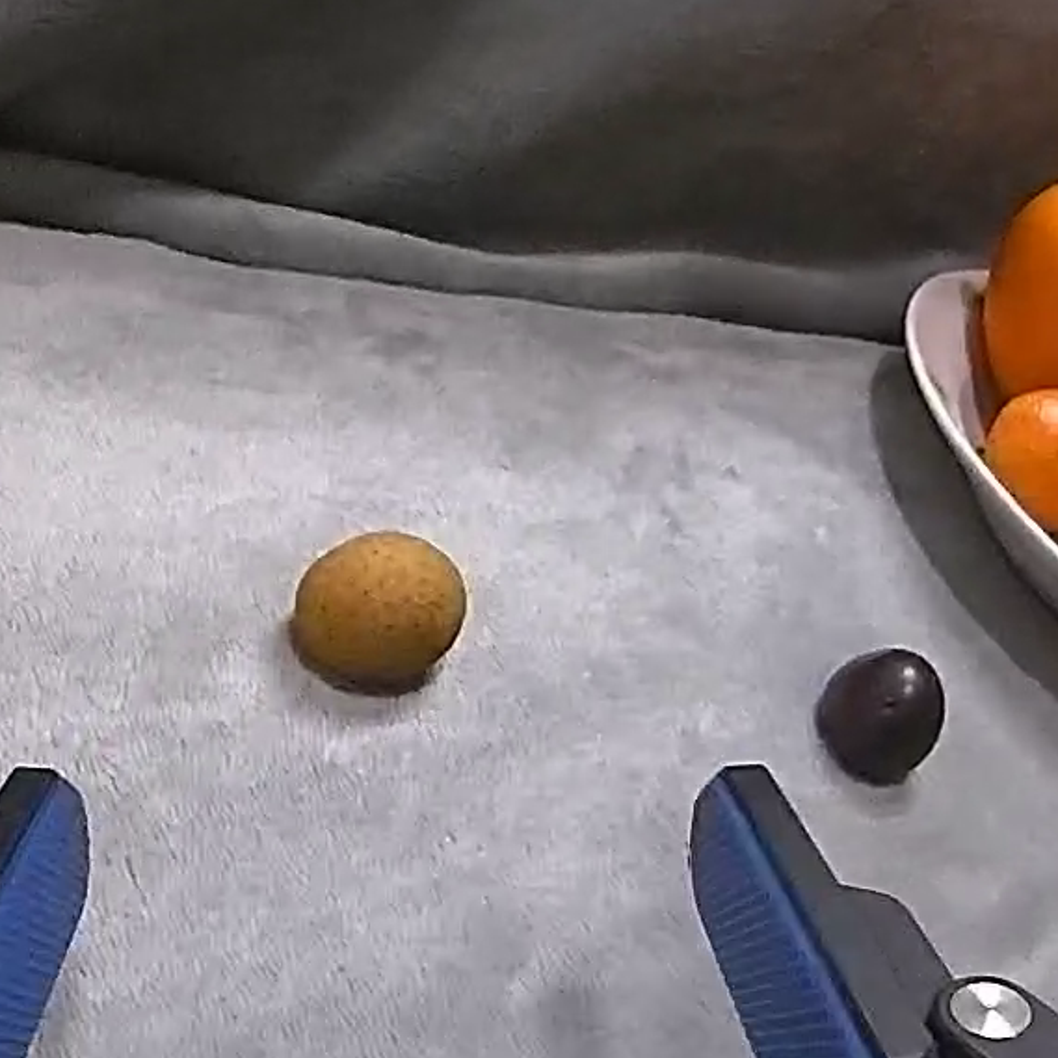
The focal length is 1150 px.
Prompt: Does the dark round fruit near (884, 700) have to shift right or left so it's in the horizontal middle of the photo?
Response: left

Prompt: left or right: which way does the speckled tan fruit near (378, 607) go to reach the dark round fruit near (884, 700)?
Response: right

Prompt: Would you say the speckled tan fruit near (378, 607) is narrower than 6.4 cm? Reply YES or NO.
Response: YES.

